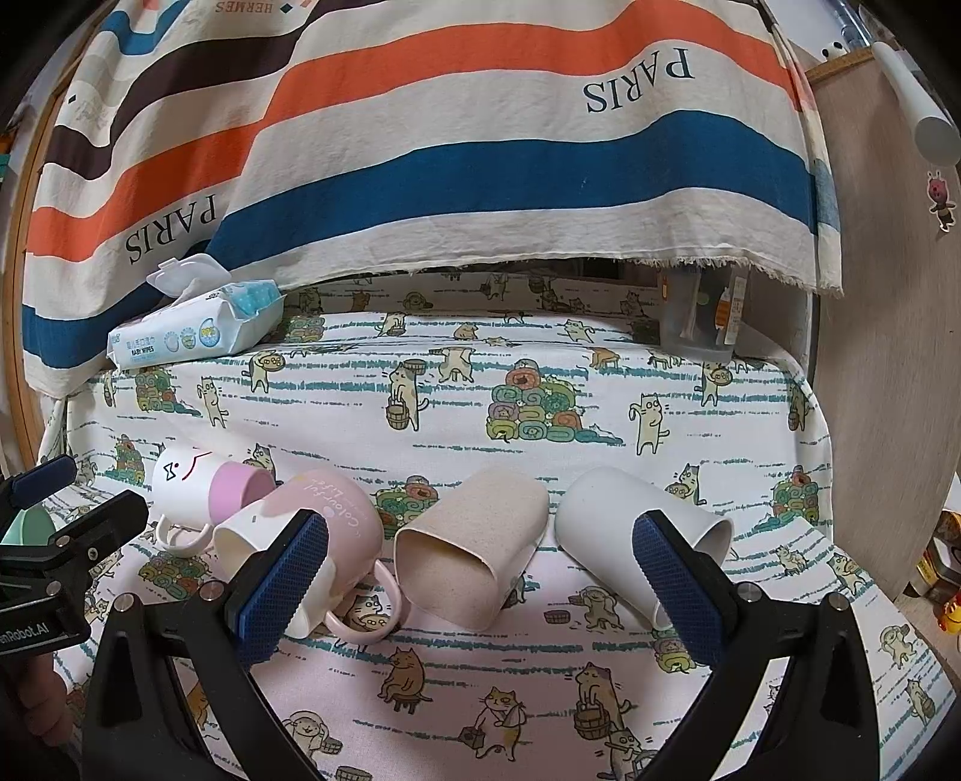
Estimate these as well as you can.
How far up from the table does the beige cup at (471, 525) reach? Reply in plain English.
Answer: It's 6.9 cm tall.
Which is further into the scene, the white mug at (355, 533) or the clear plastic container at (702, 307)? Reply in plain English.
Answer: The clear plastic container is farther.
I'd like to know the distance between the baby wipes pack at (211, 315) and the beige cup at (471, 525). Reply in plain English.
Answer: 28.3 cm
